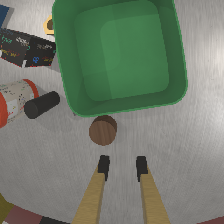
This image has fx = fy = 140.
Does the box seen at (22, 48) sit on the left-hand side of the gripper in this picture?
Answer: Yes
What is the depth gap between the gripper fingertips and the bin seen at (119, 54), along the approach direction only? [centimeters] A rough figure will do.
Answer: 10 centimeters
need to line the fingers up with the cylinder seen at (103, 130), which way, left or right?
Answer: Left
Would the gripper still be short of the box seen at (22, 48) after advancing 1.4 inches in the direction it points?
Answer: No
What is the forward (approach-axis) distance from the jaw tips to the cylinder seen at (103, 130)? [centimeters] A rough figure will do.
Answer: 7 centimeters
